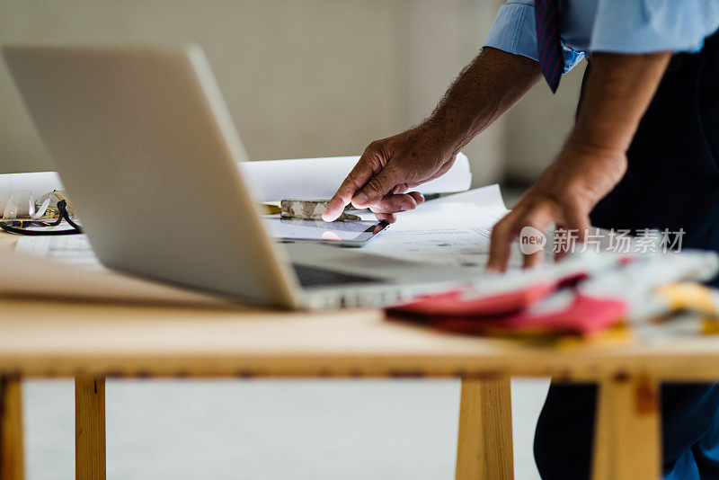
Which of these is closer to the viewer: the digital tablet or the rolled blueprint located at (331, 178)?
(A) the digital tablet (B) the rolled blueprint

(A)

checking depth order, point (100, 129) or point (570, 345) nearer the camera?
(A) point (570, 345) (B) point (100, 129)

(A)

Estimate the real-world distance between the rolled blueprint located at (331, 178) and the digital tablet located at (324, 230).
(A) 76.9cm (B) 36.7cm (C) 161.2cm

(B)

